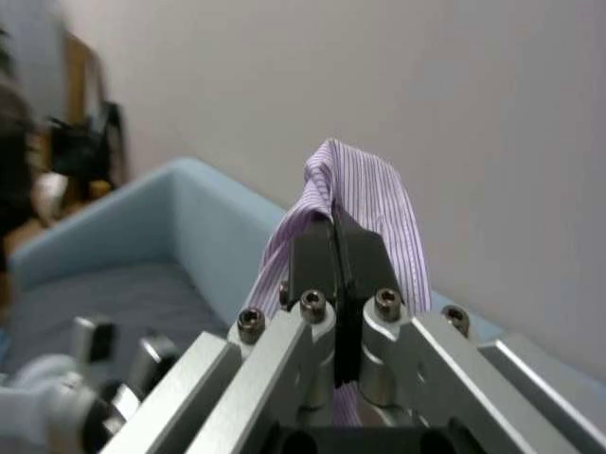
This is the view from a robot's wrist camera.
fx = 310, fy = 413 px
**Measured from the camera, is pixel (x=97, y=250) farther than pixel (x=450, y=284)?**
Yes.

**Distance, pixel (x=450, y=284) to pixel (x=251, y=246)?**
22.8 inches.

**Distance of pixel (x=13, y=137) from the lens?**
49.6 inches.

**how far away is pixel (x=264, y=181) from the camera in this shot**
43.3 inches.

